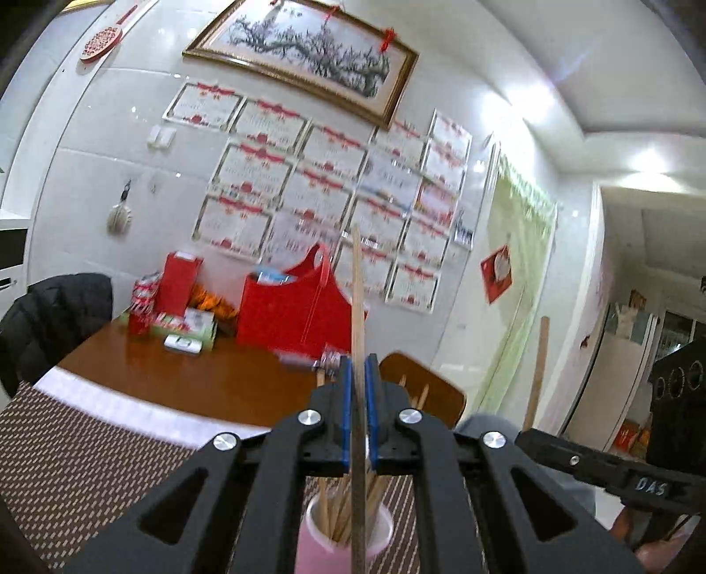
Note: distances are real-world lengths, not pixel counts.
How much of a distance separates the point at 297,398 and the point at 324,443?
1.885 ft

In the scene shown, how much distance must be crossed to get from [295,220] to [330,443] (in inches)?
38.36

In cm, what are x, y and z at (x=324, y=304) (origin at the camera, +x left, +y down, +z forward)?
(9.6, 3.1, 85.4)

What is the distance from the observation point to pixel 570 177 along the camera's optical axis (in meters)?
1.654

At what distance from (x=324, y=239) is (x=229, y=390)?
0.680m

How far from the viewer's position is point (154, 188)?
71.8 cm

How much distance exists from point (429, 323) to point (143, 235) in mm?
1330

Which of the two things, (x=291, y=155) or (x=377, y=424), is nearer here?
(x=377, y=424)

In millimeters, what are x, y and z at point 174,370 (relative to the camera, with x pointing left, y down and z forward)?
(391, 162, 478)

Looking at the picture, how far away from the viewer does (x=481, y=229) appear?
1374 mm

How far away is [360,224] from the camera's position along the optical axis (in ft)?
3.531

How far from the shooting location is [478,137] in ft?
4.125

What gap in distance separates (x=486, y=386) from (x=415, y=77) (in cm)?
216.2

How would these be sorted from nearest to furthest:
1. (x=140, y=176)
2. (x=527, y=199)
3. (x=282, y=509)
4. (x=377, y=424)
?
(x=282, y=509) < (x=377, y=424) < (x=140, y=176) < (x=527, y=199)

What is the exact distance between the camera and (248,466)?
6.3cm

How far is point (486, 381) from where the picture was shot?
1897mm

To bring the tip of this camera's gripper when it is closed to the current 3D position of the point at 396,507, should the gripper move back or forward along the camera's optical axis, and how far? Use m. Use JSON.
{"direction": "forward", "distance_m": 0.187}

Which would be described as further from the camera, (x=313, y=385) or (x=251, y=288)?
(x=251, y=288)

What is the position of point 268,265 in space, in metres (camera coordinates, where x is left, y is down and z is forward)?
(0.318, -0.108, 0.960)

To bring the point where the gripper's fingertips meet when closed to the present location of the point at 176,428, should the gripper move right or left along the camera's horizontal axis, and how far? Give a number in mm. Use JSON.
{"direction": "left", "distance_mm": 279}

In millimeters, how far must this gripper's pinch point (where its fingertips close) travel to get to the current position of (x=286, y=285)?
701

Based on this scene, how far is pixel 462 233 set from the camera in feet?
4.317

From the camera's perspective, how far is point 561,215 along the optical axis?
5.719 feet

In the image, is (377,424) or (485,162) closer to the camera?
(377,424)

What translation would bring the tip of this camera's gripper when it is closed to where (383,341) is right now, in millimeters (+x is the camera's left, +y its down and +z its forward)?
(-131, 180, 1103)

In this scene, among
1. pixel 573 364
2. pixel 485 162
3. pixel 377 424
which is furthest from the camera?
pixel 573 364

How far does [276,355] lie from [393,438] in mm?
788
